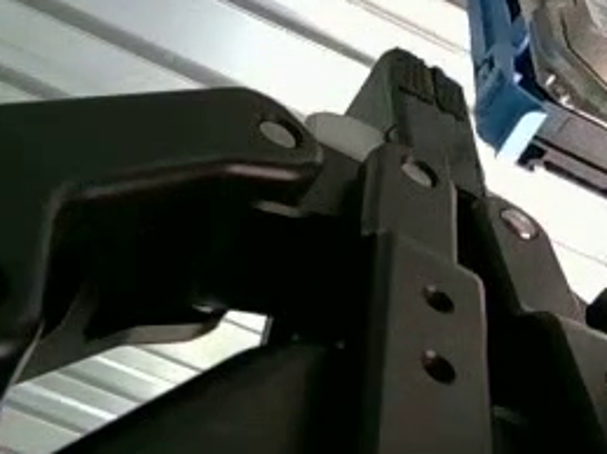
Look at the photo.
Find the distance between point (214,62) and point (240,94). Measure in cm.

27.4

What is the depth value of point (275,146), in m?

0.112

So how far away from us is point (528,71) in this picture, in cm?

21.6

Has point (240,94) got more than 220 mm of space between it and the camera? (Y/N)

N

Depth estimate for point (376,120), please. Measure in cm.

15.1

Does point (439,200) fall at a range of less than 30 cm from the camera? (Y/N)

Y

